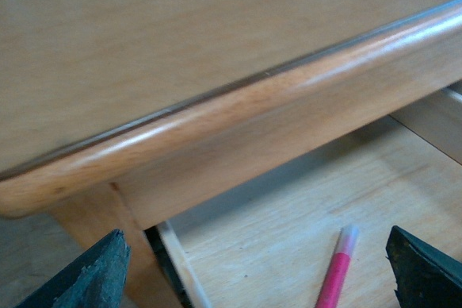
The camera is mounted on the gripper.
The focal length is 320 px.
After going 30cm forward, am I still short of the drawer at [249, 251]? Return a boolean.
False
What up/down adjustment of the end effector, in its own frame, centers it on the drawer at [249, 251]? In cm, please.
Down 16cm
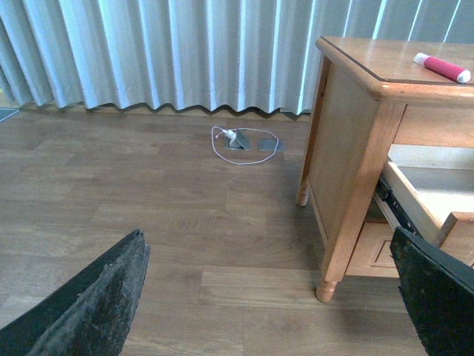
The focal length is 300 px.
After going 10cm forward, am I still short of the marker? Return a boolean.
True
